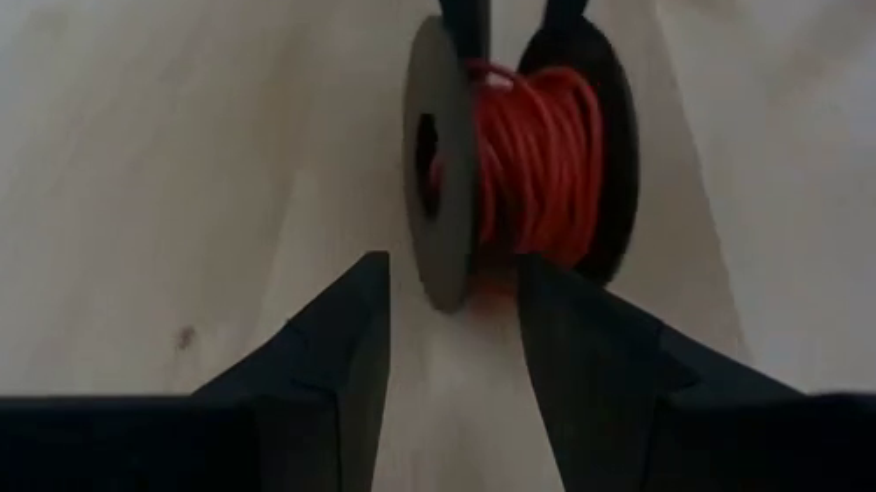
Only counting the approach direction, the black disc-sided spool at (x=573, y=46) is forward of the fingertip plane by 0.041 meters.
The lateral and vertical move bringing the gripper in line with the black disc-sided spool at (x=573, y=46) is 0.030 meters right and 0.040 meters up.
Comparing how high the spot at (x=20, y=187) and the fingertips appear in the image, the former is higher.
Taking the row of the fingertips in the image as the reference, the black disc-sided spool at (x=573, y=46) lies above it.
